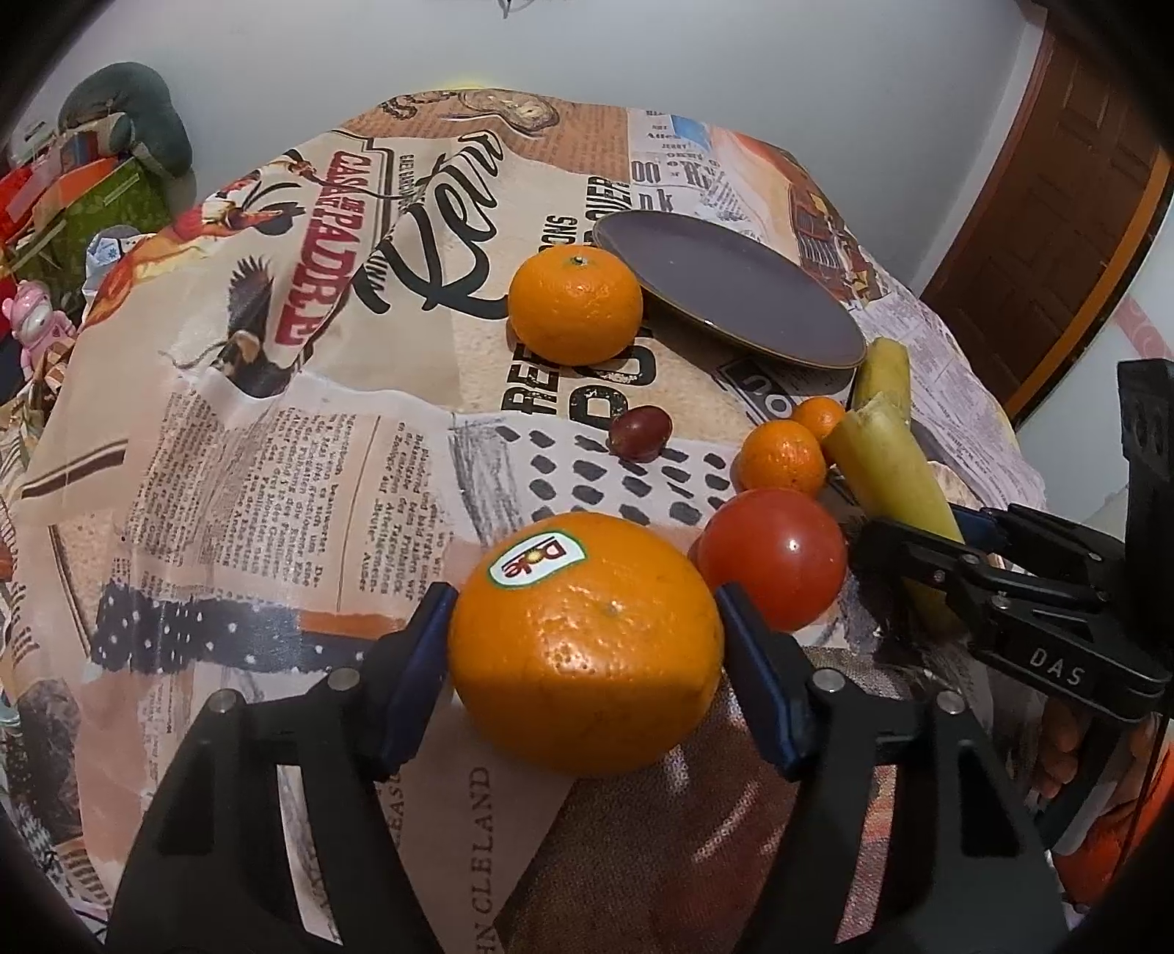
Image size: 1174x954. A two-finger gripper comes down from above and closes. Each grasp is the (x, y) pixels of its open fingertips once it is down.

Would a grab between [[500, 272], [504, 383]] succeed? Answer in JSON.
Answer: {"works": false, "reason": "slips"}

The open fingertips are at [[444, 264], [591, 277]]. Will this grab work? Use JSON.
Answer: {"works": false, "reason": "slips"}

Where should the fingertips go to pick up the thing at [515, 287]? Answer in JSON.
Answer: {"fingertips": [[481, 321], [654, 320]]}

